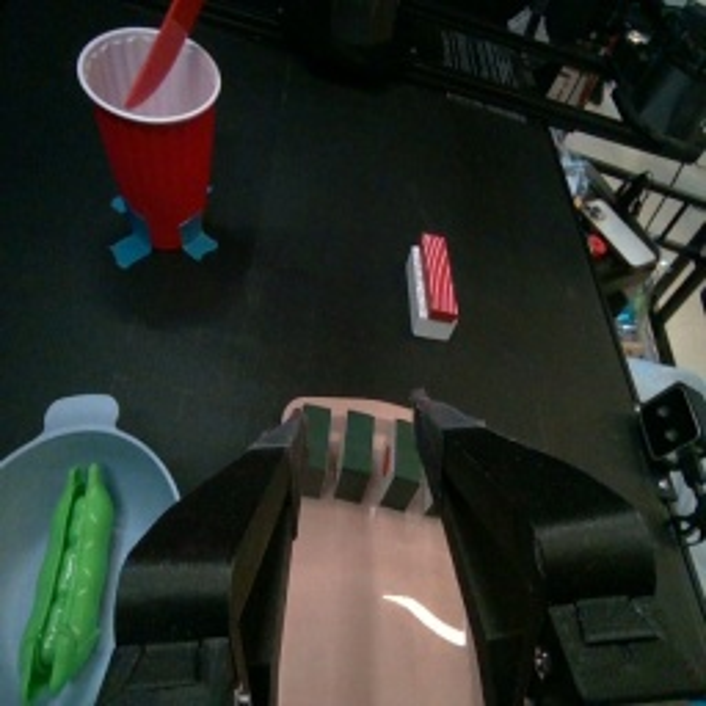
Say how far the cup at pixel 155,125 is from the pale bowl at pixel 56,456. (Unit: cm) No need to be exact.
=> around 18 centimeters
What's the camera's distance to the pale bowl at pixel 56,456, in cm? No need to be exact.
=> around 25 centimeters
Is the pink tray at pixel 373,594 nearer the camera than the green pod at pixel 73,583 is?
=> no
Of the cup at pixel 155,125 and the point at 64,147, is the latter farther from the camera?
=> yes
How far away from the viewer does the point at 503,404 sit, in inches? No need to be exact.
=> around 16 inches
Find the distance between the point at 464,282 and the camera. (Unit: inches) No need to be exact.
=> around 19 inches
